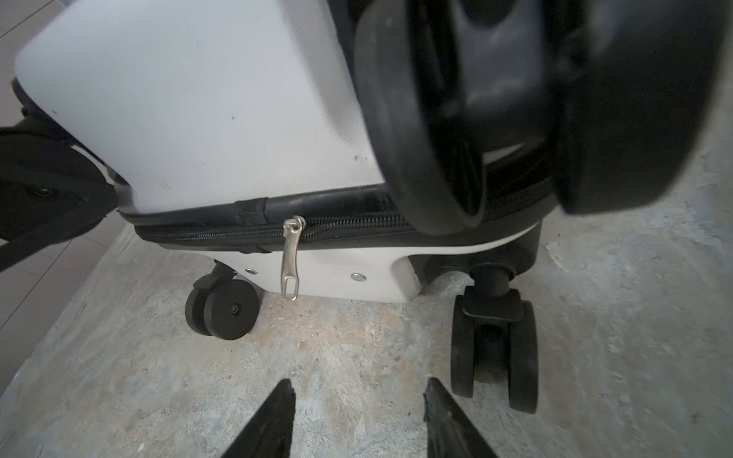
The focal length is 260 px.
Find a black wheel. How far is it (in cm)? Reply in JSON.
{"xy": [233, 301], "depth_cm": 26.0}
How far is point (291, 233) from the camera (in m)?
0.129
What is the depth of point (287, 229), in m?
0.132
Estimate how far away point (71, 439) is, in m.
0.323
